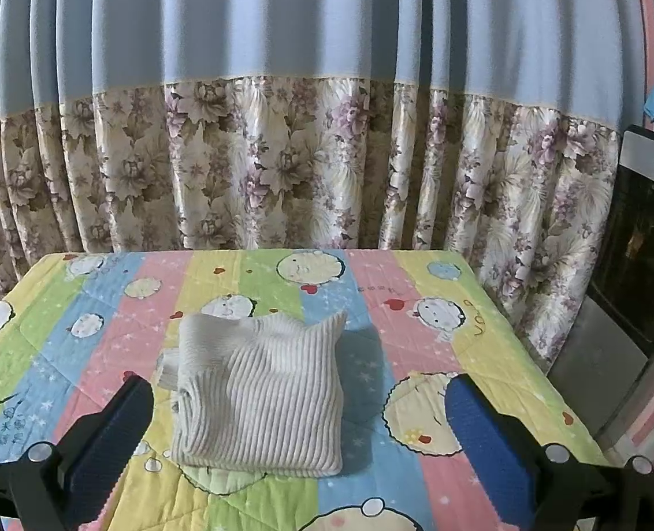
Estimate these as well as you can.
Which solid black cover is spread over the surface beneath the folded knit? The cover isn't solid black; it has pastel stripes with cartoon faces on it.
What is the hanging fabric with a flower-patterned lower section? A curtain
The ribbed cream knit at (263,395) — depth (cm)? 36.1 centimeters
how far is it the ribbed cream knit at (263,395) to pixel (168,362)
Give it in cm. 12.3 centimeters
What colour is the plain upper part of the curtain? The plain upper part of the curtain is light blue.
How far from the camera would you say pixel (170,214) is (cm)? 102.7 centimeters
